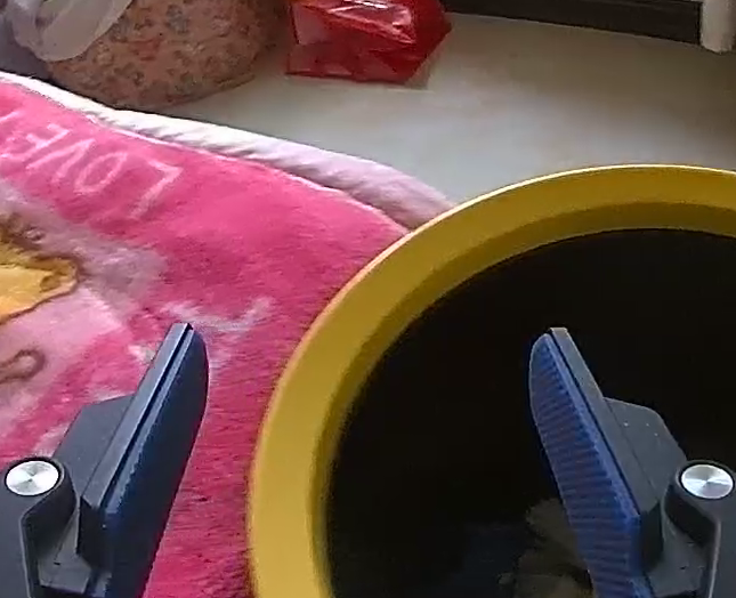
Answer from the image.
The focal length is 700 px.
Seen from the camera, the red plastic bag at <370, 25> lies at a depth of 137.9 cm.
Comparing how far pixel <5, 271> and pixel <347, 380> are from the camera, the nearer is pixel <347, 380>.
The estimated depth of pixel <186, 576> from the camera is 23.2 cm.
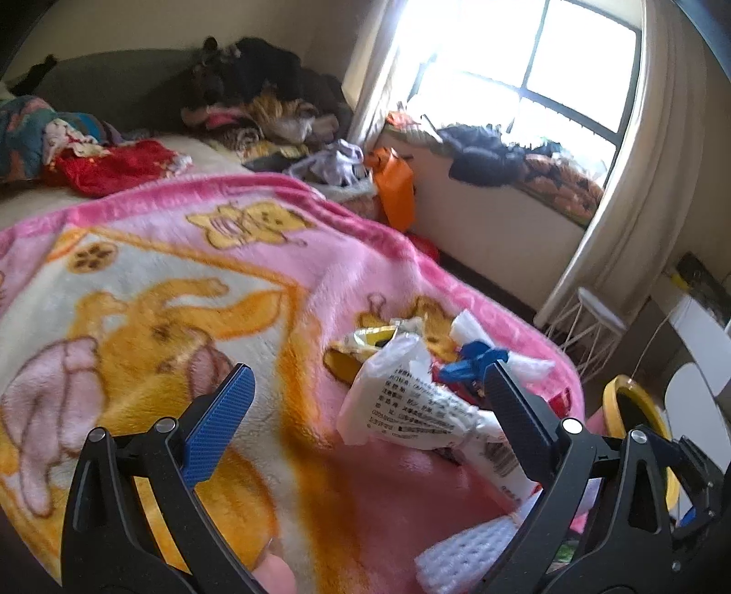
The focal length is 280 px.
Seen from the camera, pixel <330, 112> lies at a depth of 151.3 cm.
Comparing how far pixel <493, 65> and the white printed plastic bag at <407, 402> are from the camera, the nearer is the white printed plastic bag at <407, 402>.
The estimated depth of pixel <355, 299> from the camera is 33.3 cm.
